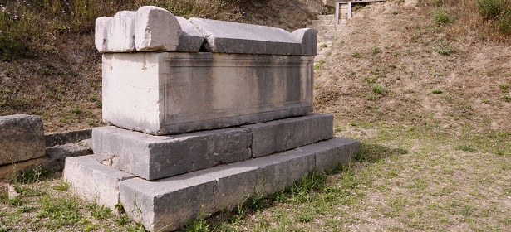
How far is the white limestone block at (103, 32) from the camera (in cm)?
437.5
